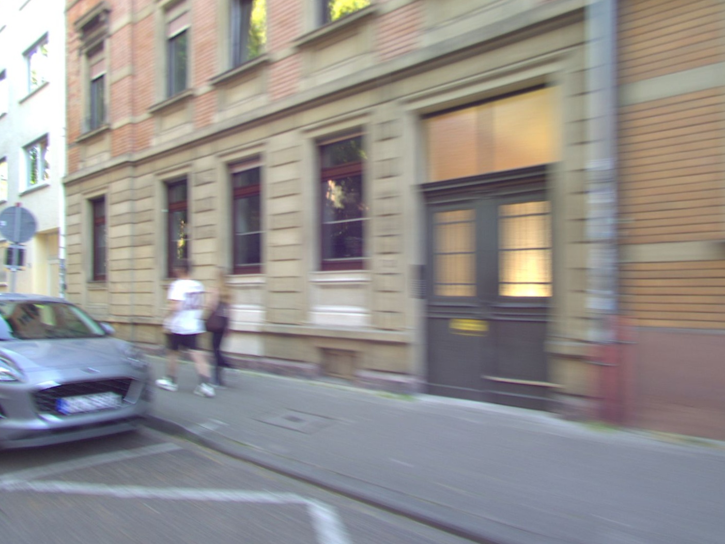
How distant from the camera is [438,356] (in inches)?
262

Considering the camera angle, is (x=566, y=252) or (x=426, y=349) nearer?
(x=566, y=252)

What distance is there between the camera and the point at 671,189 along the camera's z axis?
16.4 feet

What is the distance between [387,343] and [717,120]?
4163mm

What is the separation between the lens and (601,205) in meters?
5.32

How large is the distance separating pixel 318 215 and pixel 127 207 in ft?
18.0

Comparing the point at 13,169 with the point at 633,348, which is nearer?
the point at 633,348

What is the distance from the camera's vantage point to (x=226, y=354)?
23.8ft

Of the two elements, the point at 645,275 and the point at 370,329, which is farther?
the point at 370,329

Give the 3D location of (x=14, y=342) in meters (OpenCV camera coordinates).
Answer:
(-3.32, 0.65, 4.74)

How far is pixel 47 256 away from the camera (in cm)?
1501

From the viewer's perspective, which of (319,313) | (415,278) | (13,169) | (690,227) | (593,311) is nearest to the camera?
(690,227)

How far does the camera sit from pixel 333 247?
7984mm

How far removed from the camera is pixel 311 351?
7733 mm

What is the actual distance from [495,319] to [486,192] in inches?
58.8

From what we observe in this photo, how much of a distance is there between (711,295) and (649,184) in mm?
1139

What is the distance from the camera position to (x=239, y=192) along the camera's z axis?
9277 millimetres

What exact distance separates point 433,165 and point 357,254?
5.40 ft

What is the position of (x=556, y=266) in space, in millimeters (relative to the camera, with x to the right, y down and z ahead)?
(2108, -60, 5757)

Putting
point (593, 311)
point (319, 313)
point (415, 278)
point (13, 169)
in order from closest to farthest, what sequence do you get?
point (593, 311) < point (415, 278) < point (319, 313) < point (13, 169)

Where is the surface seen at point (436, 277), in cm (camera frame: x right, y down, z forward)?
(95, 7, 677)

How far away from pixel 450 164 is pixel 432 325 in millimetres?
2570

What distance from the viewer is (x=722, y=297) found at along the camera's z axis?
15.6ft
